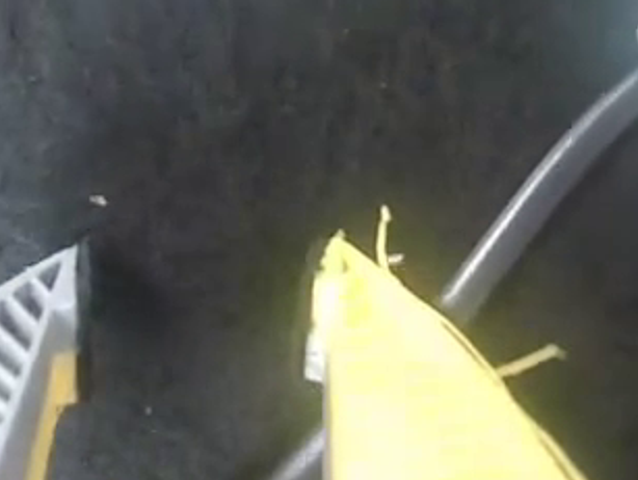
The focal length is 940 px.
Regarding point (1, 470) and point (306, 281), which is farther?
point (306, 281)

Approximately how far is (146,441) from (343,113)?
52mm

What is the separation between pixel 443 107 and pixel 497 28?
1.2 cm

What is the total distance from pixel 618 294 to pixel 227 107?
0.06 metres

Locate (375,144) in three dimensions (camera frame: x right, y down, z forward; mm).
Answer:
(7, -12, 125)

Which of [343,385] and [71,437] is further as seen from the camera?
[71,437]

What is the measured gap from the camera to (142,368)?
128 mm

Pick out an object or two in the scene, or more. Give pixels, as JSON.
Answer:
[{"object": "black cable", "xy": [539, 204]}]

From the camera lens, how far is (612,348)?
137 mm

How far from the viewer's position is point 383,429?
93mm

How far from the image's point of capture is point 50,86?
0.12m

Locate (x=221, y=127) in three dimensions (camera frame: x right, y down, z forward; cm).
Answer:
(-1.2, -1.4, 12.1)

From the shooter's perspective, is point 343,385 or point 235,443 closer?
point 343,385

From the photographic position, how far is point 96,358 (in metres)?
0.13

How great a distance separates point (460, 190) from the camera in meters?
0.13

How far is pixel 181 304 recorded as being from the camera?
126 millimetres

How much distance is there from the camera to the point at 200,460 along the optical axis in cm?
13.3

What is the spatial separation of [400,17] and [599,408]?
0.06m
